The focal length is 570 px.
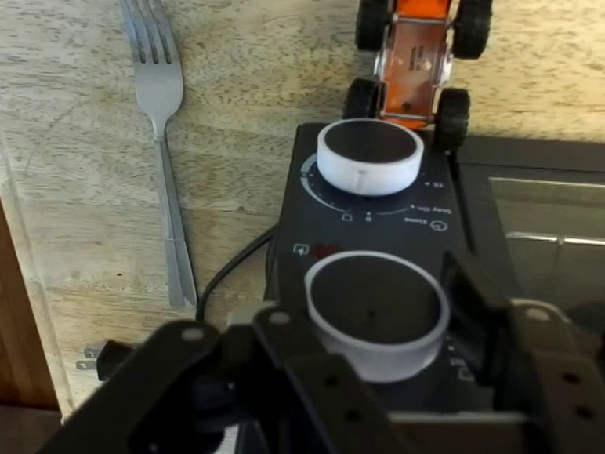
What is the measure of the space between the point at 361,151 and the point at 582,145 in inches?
4.48

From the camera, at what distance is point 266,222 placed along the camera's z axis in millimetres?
340

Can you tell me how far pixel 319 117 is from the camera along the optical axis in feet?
0.997

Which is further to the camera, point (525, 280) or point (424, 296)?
point (525, 280)

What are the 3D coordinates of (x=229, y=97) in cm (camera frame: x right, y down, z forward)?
(-3.9, -6.9, 30.2)

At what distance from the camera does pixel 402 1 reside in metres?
0.251

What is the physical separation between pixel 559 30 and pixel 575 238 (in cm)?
10.5

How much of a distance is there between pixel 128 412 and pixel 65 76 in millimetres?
258

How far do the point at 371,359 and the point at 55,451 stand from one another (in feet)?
0.287

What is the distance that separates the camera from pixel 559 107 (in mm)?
291

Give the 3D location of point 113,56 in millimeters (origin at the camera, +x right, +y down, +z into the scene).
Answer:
(-100, -90, 296)

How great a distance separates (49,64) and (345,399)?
0.278m

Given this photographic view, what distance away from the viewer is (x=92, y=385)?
1.395 ft

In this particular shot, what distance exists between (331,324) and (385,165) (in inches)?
3.23

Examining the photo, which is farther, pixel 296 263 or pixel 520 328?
pixel 296 263

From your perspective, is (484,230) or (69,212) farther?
(69,212)

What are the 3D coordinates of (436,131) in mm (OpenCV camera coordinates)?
(59, -43, 259)

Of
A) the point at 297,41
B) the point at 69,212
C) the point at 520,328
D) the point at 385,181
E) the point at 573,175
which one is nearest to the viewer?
the point at 520,328

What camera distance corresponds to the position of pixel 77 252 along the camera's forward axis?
364 mm

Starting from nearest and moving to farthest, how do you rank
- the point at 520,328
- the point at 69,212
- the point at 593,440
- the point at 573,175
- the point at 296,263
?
the point at 593,440 < the point at 520,328 < the point at 296,263 < the point at 573,175 < the point at 69,212

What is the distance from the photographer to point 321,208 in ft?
0.744

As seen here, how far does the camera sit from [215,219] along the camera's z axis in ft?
1.121

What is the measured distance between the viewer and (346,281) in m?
0.172
